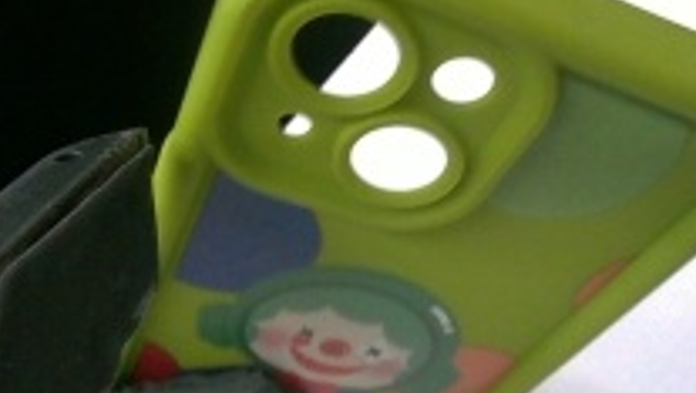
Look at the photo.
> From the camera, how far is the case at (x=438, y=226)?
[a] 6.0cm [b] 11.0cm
b
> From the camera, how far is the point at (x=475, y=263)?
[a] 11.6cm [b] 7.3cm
a
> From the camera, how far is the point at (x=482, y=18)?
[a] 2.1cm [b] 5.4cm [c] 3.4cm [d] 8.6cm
d
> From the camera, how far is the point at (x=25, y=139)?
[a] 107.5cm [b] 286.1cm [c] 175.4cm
a
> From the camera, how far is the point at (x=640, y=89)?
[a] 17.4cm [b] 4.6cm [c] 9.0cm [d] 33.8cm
c
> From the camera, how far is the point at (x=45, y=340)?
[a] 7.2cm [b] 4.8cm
a
